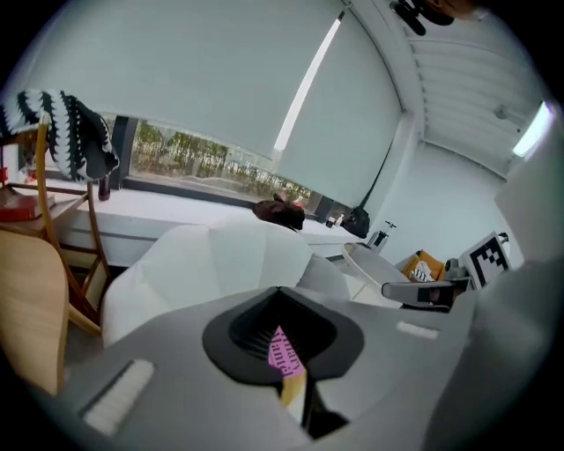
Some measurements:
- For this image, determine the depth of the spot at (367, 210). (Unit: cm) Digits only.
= 178.6
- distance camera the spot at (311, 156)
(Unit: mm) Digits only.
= 896
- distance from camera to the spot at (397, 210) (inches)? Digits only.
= 82.4
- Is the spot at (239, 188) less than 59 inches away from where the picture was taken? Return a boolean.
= true
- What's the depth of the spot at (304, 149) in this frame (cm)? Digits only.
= 83.9
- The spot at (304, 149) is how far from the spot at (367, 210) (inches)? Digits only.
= 61.3
